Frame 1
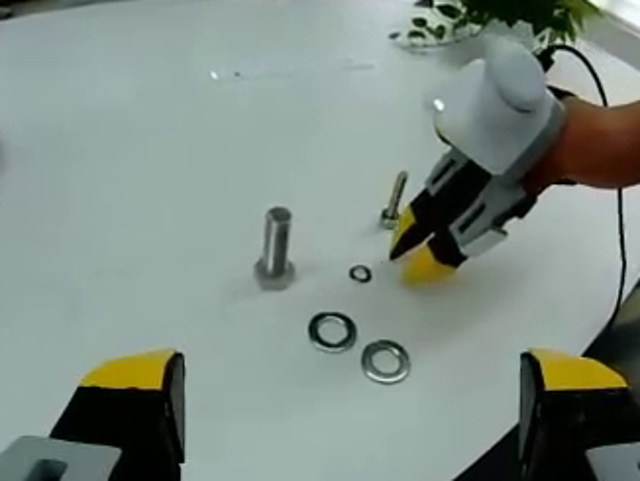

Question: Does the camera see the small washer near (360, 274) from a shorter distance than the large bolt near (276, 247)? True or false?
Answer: False.

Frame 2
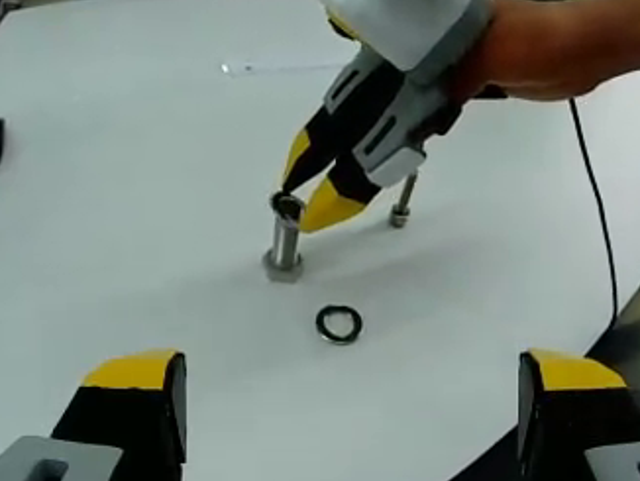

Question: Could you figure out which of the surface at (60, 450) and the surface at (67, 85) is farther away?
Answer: The surface at (67, 85).

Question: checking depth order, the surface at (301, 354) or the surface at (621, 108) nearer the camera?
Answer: The surface at (301, 354).

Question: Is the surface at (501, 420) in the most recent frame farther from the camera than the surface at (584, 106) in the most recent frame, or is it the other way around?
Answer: The surface at (584, 106) in the most recent frame.

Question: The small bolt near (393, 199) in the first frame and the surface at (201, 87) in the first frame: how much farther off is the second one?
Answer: Approx. 7.1 inches.

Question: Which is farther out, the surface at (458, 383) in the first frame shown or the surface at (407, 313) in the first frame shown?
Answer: The surface at (407, 313) in the first frame shown.

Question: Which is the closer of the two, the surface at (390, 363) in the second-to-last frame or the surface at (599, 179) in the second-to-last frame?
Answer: The surface at (599, 179) in the second-to-last frame.

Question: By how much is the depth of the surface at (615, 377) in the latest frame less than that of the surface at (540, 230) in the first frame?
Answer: 13.8 inches.

